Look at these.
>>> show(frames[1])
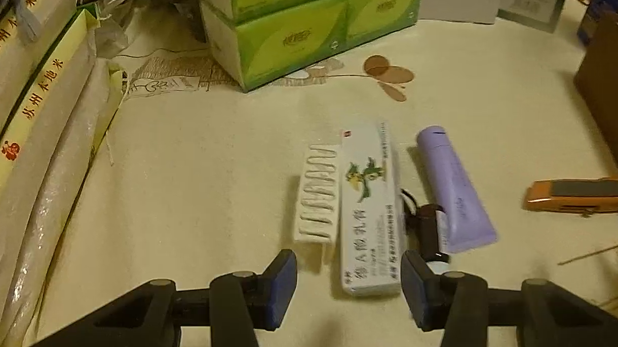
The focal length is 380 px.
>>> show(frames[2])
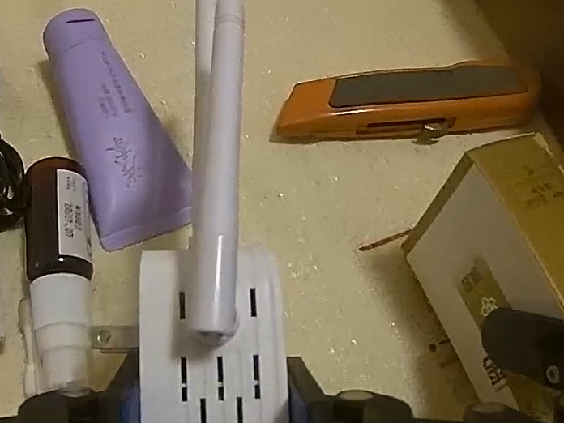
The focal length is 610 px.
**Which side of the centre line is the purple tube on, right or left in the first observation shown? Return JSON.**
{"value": "right"}

